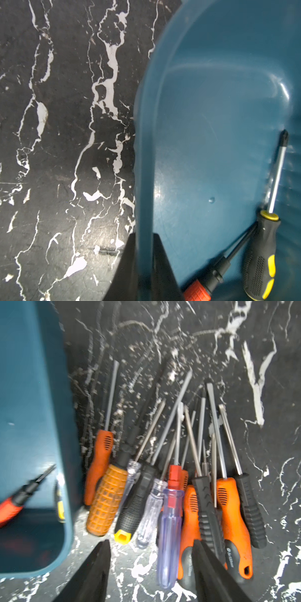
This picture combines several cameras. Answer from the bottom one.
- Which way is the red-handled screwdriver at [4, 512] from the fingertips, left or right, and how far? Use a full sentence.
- The lateral offset of the red-handled screwdriver at [4, 512] from the gripper fingertips is 16.8 centimetres to the left.
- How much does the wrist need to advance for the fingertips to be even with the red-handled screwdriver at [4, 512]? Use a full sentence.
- The approach-axis offset between the TCP and the red-handled screwdriver at [4, 512] is 7.9 centimetres.
